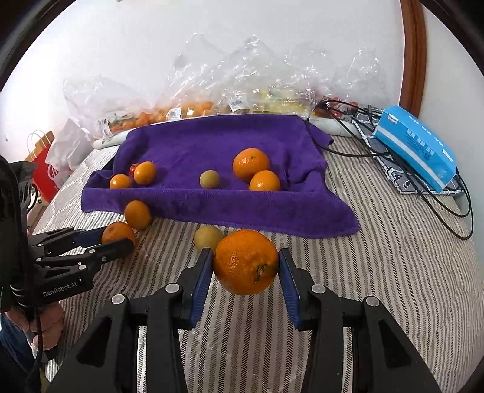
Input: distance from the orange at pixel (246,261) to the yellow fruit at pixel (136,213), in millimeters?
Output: 147 millimeters
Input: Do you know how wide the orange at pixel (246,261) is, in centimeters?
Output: 3.8 centimeters
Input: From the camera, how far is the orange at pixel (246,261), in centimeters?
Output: 9.9 centimeters
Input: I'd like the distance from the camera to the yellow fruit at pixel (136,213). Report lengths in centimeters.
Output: 18.1 centimeters
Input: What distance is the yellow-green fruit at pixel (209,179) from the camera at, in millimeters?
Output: 212 millimeters
